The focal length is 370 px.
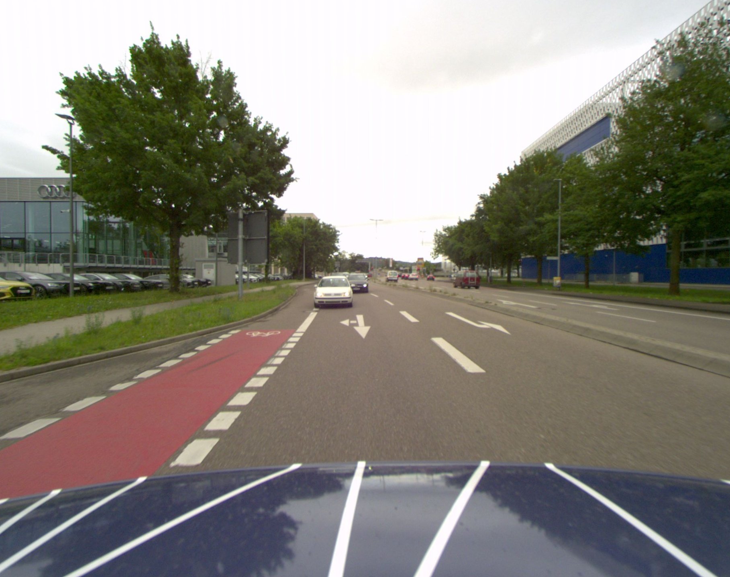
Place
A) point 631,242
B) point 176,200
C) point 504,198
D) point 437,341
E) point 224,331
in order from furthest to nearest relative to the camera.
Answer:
point 504,198 → point 631,242 → point 176,200 → point 224,331 → point 437,341

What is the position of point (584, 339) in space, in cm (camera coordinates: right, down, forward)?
(495, 114, 832)

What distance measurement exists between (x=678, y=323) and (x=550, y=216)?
24.6 meters

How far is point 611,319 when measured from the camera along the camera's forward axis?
1294 cm

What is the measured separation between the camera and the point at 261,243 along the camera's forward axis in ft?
61.2

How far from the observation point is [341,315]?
14530 mm

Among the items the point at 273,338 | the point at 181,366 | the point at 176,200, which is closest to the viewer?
the point at 181,366

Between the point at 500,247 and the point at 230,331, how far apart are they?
1976 inches

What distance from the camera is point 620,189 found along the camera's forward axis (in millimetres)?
26786

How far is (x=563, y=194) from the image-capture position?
3975 centimetres

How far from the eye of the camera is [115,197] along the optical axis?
17528 mm

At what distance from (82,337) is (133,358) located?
290 cm

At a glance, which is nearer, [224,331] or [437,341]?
[437,341]

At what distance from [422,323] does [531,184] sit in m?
38.1

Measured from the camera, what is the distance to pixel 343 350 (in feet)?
26.6

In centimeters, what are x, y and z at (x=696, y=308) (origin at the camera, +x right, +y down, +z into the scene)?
(1540, 91, 1716)

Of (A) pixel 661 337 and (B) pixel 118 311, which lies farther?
(B) pixel 118 311

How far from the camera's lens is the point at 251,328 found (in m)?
11.5

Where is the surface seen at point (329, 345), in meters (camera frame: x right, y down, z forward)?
(-0.84, 1.33, 8.65)

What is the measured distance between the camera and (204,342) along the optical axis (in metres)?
9.37

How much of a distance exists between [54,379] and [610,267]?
62930 millimetres

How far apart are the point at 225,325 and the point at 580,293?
88.5ft

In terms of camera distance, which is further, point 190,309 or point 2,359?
point 190,309
